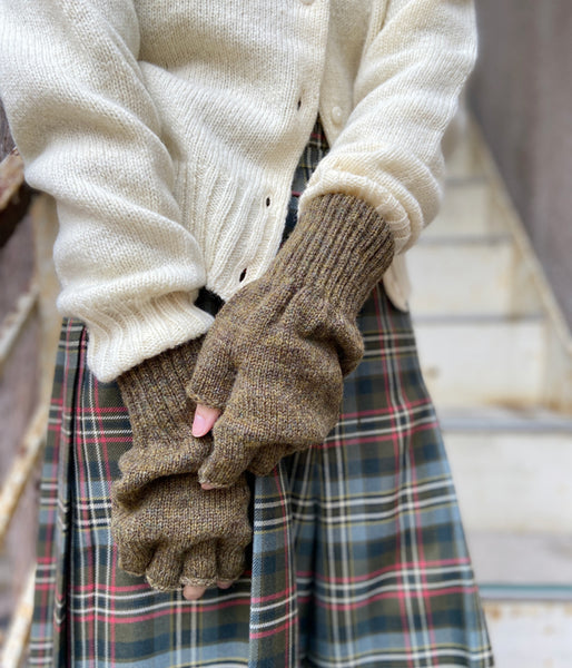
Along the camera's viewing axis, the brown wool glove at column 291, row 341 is forty-eight centimetres out.
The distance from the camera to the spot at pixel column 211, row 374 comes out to forty-eight centimetres.
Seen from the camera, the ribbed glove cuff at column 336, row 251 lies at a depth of fifty-one centimetres.
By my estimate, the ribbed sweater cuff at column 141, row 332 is forty-nine centimetres from the camera.
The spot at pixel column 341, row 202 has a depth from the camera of fifty-two centimetres.
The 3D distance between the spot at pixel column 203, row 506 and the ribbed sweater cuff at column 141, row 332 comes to eleven centimetres.
